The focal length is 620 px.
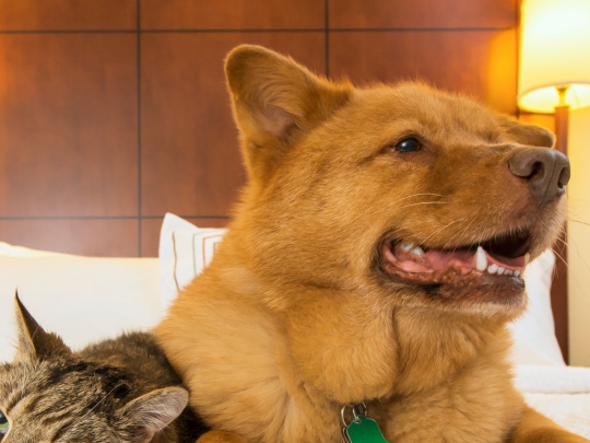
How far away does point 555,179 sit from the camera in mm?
1067

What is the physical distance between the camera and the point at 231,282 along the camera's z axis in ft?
4.17

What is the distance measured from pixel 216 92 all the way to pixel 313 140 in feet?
6.34

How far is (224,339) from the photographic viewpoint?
122cm

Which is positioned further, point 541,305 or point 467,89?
point 467,89

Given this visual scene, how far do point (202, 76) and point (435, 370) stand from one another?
2319 millimetres

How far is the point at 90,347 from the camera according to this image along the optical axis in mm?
1513

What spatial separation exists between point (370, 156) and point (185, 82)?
208cm

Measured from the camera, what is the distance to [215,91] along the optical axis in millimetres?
3123

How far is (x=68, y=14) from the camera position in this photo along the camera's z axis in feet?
10.1

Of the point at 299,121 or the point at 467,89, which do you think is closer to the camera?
the point at 299,121

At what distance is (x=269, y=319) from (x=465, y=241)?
0.39 meters

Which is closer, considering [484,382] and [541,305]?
[484,382]

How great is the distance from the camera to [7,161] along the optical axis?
2960mm

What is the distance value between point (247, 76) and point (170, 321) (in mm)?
546

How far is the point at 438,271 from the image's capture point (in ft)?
3.68

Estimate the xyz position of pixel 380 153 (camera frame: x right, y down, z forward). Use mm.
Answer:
(162, -130, 1233)

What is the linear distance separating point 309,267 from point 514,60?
2534mm

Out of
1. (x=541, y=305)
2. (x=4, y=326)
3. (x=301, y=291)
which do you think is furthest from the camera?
(x=541, y=305)

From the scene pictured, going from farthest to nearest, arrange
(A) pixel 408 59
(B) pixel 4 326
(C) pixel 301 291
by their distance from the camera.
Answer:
(A) pixel 408 59 > (B) pixel 4 326 > (C) pixel 301 291

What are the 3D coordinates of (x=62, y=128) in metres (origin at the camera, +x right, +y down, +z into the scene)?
(-1.15, -0.46, 3.00)

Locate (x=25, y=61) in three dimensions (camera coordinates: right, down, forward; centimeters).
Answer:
(-135, -80, 302)

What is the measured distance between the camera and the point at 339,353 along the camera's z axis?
1133 mm
